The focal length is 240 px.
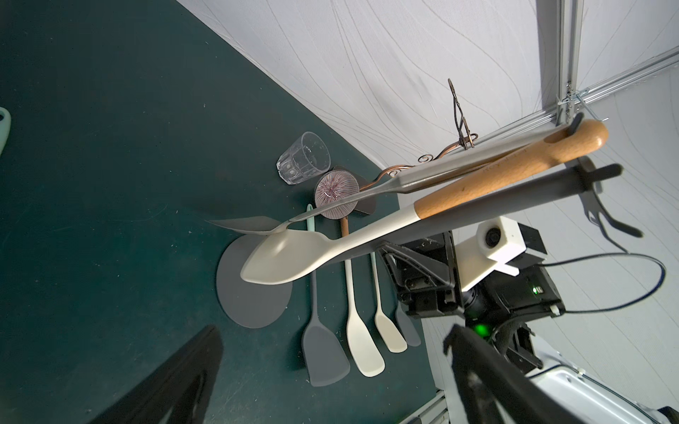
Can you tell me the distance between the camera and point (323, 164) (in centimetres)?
50.8

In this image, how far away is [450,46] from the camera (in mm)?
560

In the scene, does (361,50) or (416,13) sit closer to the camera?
(416,13)

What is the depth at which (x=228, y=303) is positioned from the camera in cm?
33.9

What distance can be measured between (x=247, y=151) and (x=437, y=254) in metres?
0.373

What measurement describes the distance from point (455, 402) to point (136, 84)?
41.77 inches

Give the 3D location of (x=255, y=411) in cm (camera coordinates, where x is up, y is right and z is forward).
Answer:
(-26.6, -10.9, 32.5)

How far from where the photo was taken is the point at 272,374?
0.358 metres

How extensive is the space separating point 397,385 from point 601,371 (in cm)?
48.2

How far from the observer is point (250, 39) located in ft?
1.665

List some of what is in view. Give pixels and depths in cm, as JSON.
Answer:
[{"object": "spatula", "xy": [404, 216], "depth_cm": 20.6}]

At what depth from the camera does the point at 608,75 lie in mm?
632

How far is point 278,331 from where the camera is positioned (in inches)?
15.27

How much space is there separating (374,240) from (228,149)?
32.1 cm

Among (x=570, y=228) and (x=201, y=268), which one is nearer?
(x=201, y=268)

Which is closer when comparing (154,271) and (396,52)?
(154,271)

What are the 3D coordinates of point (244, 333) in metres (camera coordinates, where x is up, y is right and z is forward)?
(-0.175, -0.132, 0.345)

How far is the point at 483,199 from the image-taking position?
181mm
